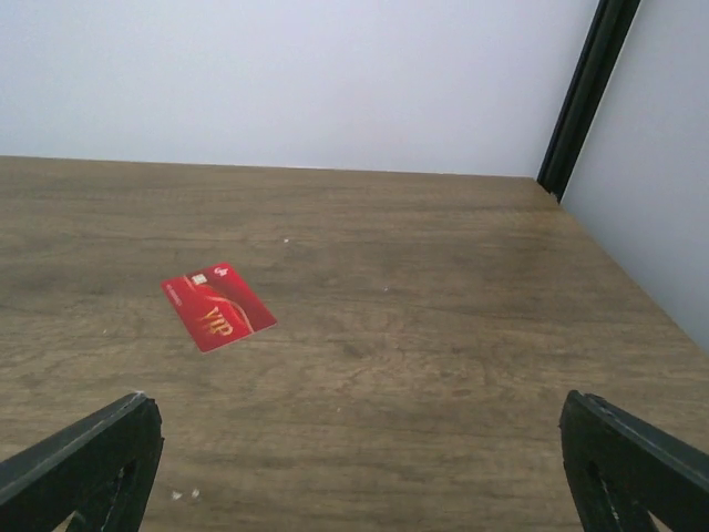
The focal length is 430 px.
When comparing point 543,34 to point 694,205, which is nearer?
point 694,205

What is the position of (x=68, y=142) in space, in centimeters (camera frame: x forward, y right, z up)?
(51.4, -34.1, 14.8)

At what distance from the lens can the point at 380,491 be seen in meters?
0.206

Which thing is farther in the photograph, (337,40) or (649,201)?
(337,40)

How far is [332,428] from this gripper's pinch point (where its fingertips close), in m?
0.148

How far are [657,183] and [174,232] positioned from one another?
0.462 meters

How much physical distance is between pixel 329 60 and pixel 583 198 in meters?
0.351

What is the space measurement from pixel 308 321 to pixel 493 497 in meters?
0.154

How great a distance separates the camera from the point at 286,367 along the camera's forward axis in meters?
0.266

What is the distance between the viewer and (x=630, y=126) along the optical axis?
0.457 metres

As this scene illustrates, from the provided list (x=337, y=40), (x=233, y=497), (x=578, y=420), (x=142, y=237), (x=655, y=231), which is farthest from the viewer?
(x=337, y=40)

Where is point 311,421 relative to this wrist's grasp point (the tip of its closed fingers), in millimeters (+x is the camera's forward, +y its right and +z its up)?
(140, -24, -50)

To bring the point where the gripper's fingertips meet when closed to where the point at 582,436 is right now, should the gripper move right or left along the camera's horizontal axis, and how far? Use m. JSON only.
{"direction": "right", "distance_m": 0.045}

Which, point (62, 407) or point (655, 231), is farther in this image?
point (655, 231)

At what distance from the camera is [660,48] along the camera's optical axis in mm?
418

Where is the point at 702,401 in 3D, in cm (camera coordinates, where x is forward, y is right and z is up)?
(26.8, 22.0, -8.5)

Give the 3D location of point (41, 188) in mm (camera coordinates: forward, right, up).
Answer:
(430, -312, 77)

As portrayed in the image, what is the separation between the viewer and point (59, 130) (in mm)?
505

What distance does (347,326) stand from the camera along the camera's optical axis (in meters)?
0.301

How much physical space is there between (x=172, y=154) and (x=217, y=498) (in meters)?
0.447

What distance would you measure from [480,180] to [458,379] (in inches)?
13.15

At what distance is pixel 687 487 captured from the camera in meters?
0.060

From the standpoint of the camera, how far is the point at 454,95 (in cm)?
52.1

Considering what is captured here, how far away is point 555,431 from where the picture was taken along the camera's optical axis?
24.2cm

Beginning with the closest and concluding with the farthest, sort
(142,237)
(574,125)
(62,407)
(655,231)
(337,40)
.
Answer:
(62,407)
(142,237)
(655,231)
(337,40)
(574,125)

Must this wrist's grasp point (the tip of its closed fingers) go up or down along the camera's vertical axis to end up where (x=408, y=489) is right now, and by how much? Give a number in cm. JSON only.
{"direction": "down", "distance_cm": 7.4}

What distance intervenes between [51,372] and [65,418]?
0.037m
